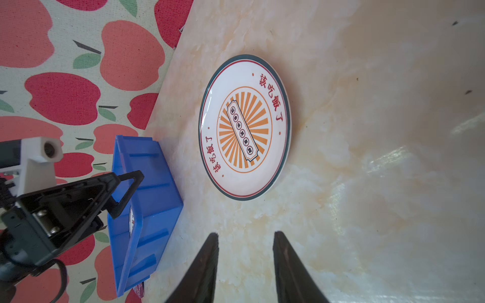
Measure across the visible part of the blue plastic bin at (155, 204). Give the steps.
Actual size ~ 39.3 cm
Opposite edges: (139, 283), (151, 138)
Size in pixels = sqrt((151 - 139)**2 + (283 - 138)**2) = 145 px
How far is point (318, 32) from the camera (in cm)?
16.6
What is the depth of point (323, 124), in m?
0.165
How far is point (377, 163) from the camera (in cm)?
13.6
